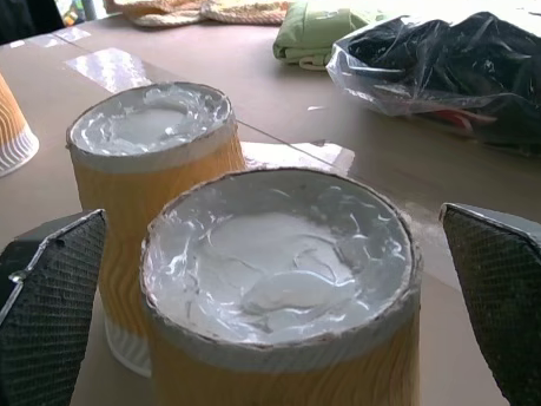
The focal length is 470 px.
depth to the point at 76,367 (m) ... 0.081
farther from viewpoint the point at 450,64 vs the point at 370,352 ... point at 450,64
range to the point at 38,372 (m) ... 0.066
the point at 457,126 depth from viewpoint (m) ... 0.273
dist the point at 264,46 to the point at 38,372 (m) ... 0.430
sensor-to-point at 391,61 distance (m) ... 0.278
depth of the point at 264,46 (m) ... 0.455
